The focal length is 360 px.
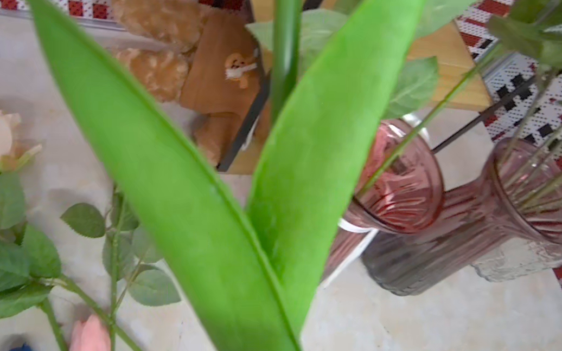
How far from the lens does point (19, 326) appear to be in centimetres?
32.1

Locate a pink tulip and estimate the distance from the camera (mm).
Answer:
(89, 344), 310 mm

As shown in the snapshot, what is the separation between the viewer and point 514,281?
578 millimetres

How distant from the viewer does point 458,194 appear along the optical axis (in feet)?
1.25

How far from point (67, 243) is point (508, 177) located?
1.410ft

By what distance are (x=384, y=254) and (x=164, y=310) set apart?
10.38 inches

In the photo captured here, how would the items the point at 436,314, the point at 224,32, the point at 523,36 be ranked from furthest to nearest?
the point at 436,314 > the point at 224,32 > the point at 523,36

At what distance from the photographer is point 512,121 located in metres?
0.75

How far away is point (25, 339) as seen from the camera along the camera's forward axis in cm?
31.9

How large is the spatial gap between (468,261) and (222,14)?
371 millimetres

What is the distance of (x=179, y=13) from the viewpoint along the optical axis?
0.40 m

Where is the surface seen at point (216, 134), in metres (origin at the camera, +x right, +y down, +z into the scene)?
(-0.077, -0.046, 0.426)

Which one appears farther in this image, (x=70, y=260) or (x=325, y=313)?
(x=325, y=313)

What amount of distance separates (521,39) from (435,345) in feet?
1.24

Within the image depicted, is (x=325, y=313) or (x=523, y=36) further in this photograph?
(x=325, y=313)

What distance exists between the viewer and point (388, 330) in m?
0.46

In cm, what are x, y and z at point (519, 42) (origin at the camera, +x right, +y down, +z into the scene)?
(14.7, -7.7, 23.3)

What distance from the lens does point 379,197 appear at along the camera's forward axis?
32.0 centimetres
